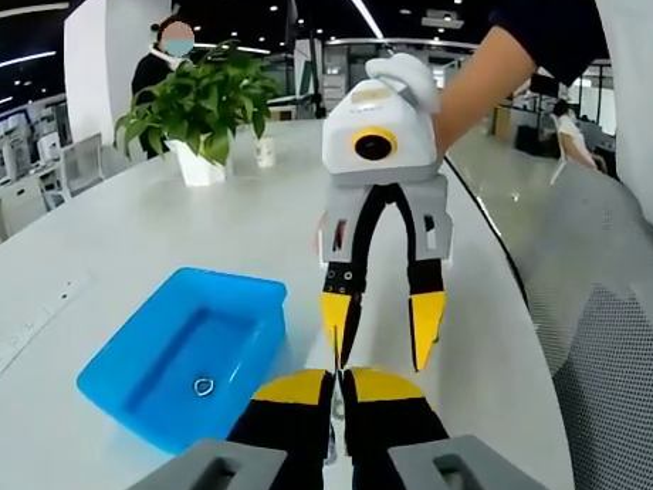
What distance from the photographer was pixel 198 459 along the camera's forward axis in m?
0.049

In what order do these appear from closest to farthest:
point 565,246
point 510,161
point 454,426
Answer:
point 454,426
point 565,246
point 510,161

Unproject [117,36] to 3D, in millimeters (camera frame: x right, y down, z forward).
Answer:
(-2179, -2100, 1937)

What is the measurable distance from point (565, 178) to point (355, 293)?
0.315m

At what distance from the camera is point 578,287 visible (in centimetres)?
23.7

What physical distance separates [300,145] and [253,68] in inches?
18.27

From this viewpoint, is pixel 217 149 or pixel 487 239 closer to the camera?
pixel 487 239

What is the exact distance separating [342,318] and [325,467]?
0.105m

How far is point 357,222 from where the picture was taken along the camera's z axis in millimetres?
210

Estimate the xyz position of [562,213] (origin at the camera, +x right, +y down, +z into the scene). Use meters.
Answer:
(0.290, -0.036, 0.284)

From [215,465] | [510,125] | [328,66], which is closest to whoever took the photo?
[215,465]

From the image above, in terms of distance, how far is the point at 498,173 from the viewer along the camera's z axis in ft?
10.863

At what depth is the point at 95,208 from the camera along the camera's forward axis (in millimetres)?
631

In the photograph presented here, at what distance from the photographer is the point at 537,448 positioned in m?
0.140

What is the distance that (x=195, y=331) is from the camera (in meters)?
0.273

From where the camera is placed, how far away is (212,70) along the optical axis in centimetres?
56.1

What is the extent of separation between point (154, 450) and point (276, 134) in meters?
1.324

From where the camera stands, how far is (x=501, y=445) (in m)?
0.152

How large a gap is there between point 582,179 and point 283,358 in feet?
1.258

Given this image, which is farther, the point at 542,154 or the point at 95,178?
the point at 542,154

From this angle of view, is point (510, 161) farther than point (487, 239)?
Yes

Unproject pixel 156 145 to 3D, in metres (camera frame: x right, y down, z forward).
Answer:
(-0.393, -0.225, 0.586)

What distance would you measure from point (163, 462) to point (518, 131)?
5.821 meters
